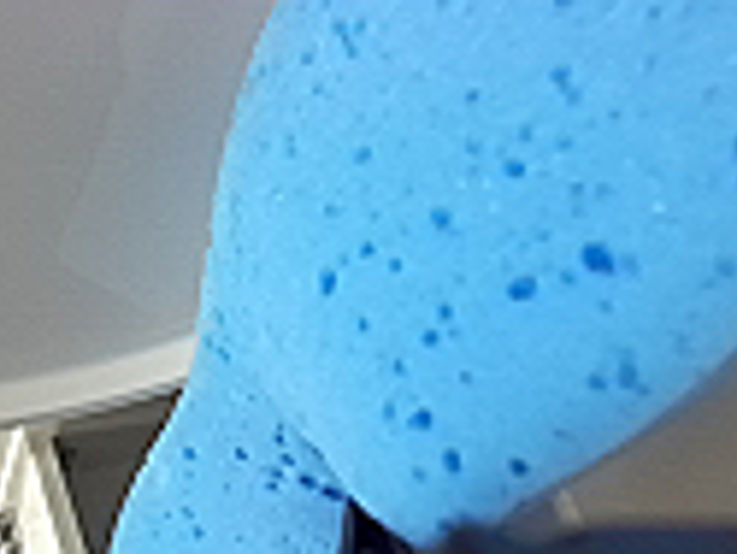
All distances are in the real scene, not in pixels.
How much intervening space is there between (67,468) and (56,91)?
77.5cm

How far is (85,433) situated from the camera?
725mm

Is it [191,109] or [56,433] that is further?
[56,433]

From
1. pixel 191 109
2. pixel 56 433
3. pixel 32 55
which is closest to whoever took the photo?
pixel 32 55

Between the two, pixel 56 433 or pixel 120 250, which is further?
pixel 56 433

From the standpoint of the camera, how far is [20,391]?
19.3cm

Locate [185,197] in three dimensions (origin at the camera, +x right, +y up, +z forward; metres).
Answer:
(-0.070, 0.031, 0.191)

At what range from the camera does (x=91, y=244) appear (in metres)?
0.183

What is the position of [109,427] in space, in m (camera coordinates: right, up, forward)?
(-0.401, -0.233, 0.751)

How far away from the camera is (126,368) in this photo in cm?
21.2

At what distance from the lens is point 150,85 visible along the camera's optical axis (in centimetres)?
16.4

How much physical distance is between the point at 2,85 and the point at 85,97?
0.077 ft

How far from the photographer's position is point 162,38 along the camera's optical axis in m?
0.158

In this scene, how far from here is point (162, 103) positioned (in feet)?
0.552

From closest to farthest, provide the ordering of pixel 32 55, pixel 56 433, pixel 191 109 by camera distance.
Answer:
pixel 32 55, pixel 191 109, pixel 56 433

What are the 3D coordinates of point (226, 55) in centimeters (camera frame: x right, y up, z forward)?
(-4.8, 7.5, 17.0)

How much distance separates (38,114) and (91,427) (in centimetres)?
71.0

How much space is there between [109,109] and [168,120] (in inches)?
0.76

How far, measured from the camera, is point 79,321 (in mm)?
195

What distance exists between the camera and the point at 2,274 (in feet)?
0.566

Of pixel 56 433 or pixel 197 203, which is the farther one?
pixel 56 433

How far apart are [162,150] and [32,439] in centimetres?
69.1

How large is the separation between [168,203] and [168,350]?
0.230 ft
